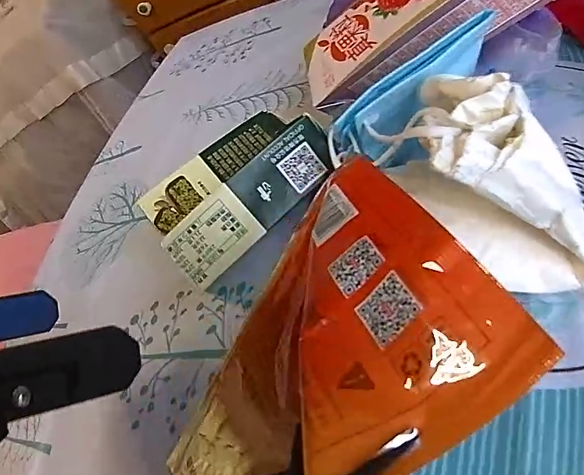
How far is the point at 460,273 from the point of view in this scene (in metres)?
0.09

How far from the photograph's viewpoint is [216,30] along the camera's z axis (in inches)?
19.30

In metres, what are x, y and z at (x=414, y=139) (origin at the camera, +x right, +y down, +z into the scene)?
(0.042, -0.035, 0.159)

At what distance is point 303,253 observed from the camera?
0.13 metres

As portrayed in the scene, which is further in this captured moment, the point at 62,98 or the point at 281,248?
the point at 62,98

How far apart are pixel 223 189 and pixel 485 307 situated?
0.14 metres

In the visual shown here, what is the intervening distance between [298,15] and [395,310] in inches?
15.67

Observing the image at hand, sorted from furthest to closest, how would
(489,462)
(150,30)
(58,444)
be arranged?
(150,30) → (58,444) → (489,462)

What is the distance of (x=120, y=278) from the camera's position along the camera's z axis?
287 millimetres

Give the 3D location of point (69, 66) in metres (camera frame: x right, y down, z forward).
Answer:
(-0.531, -0.425, 1.012)

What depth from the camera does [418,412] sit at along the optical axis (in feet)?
0.27

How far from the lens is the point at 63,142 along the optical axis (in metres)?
1.21

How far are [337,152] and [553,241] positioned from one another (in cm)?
9.0

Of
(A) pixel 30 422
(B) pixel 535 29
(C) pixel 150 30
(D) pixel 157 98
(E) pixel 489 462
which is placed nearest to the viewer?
(E) pixel 489 462

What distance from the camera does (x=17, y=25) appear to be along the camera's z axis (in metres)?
0.98

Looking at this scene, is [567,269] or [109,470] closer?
[567,269]

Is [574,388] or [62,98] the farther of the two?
[62,98]

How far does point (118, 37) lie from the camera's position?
3.495 ft

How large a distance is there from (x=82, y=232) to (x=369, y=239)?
0.973 ft

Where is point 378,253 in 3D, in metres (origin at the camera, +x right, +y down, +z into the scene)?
(0.020, 0.003, 0.109)

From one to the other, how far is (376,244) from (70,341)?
0.268 feet

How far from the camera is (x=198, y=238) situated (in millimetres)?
206

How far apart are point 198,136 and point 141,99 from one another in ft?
0.50
